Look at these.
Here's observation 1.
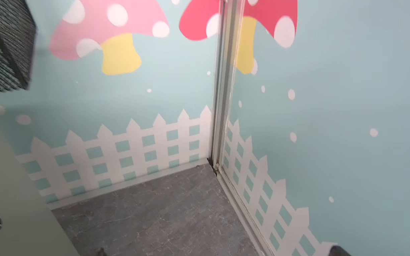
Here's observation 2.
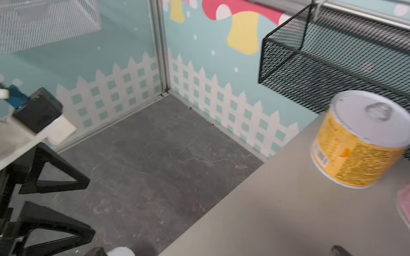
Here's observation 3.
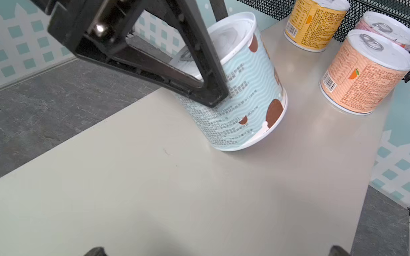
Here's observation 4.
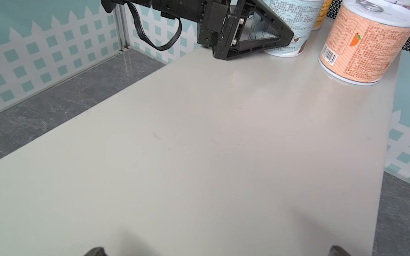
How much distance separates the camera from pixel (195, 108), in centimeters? Pixel (195, 108) sits about 19.3 cm away.
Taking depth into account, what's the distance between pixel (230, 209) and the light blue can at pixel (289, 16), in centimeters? approx 21.5 cm
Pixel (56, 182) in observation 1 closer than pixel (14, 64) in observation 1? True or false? False.
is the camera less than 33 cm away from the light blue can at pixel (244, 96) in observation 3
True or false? True.
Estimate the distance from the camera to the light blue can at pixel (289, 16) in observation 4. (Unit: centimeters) Approximately 25.0 cm.
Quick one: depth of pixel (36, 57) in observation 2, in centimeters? Looks like 63.0 cm.
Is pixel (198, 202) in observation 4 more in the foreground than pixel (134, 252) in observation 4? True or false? False.
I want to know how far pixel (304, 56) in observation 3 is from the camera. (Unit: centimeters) 33.1 cm, roughly.
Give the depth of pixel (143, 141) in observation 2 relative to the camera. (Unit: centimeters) About 74.4 cm.
